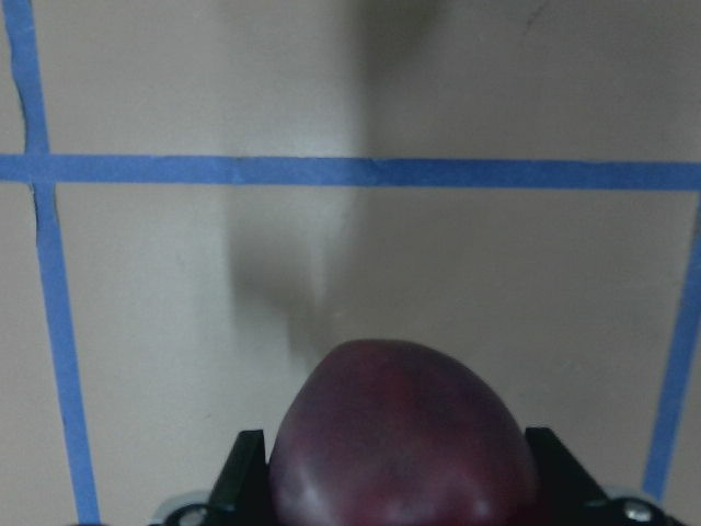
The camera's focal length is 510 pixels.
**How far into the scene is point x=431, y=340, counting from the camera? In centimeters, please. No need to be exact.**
Maybe 20 centimeters.

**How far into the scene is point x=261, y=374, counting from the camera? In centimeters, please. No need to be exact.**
Maybe 20 centimeters.

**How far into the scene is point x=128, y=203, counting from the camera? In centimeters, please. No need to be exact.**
Maybe 18 centimeters.

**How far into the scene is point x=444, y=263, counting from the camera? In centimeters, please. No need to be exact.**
Maybe 19 centimeters.

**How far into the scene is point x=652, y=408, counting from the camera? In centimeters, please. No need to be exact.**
Maybe 20 centimeters.

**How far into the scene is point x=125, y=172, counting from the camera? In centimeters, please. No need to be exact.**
Maybe 18 centimeters.

